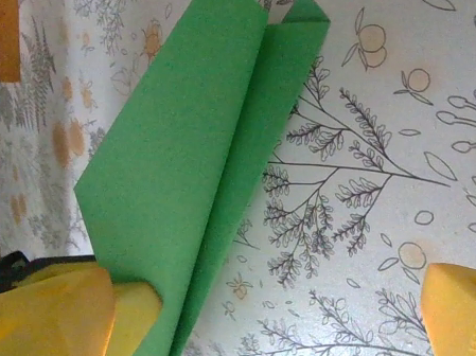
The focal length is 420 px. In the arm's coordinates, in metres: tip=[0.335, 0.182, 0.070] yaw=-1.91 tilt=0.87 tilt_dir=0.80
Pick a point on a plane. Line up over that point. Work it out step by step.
Plane: at (199, 161)
Spot straight below the gripper: (398, 224)
Error right in the image ≈ -0.063 m
Error up in the image ≈ 0.017 m
Image right, in the arm's axes = (cos(yaw), sin(yaw)) = (cos(-1.91), sin(-1.91)) = (-0.333, -0.943)
Image up, in the arm's axes = (-sin(yaw), cos(yaw)) = (0.943, -0.333)
Move = error right * image right + error up * image up = -0.063 * (-0.333, -0.943) + 0.017 * (0.943, -0.333) = (0.037, 0.054) m
New position = tip + move = (0.335, 0.182) + (0.037, 0.054) = (0.372, 0.236) m
Length of the move = sqrt(0.037^2 + 0.054^2) = 0.065 m
Lined up before the move (within 0.02 m)? 0.065 >= 0.02, so no
